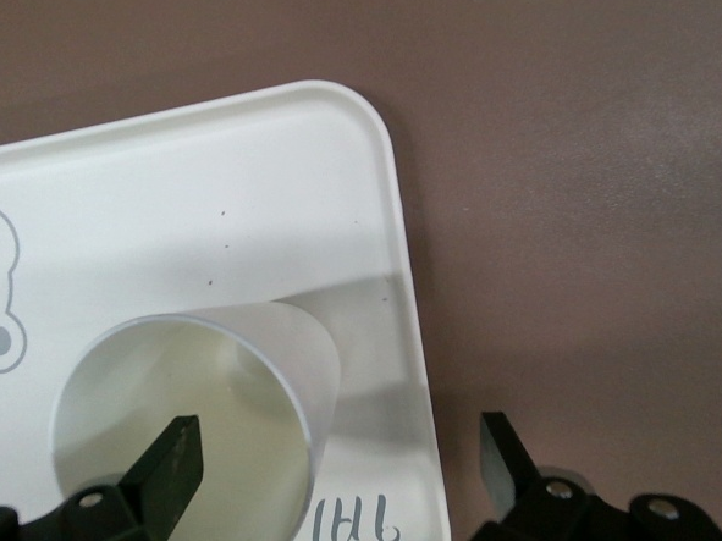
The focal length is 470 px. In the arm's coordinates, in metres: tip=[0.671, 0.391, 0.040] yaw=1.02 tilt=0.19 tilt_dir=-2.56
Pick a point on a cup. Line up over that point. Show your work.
Cup: at (253, 369)
Spot straight below the gripper: (340, 421)
Gap right in the picture ~ -0.048 m
Gap up in the picture ~ 0.006 m
Picture right, in the arm's axes = (cos(yaw), sin(yaw)) = (cos(1.02), sin(1.02)) = (0.523, 0.852)
Picture up, in the arm's axes = (-sin(yaw), cos(yaw)) = (-0.852, 0.523)
Move = gap right * picture right + gap up * picture up = -0.048 * (0.523, 0.852) + 0.006 * (-0.852, 0.523) = (-0.030, -0.038) m
Target = tip + move = (0.671, 0.391) + (-0.030, -0.038) = (0.641, 0.353) m
Length of the move = sqrt((-0.030)**2 + (-0.038)**2) = 0.048 m
Already lined up (within 0.02 m)? 0.048 >= 0.02, so no
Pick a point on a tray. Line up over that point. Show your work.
Tray: at (251, 198)
Spot straight below the gripper: (340, 421)
Gap right in the picture ~ -0.047 m
Gap up in the picture ~ 0.081 m
Picture right, in the arm's axes = (cos(yaw), sin(yaw)) = (cos(1.02), sin(1.02)) = (0.523, 0.852)
Picture up, in the arm's axes = (-sin(yaw), cos(yaw)) = (-0.852, 0.523)
Move = gap right * picture right + gap up * picture up = -0.047 * (0.523, 0.852) + 0.081 * (-0.852, 0.523) = (-0.094, 0.002) m
Target = tip + move = (0.671, 0.391) + (-0.094, 0.002) = (0.577, 0.393) m
Length of the move = sqrt((-0.094)**2 + 0.002**2) = 0.094 m
Already lined up (within 0.02 m)? 0.094 >= 0.02, so no
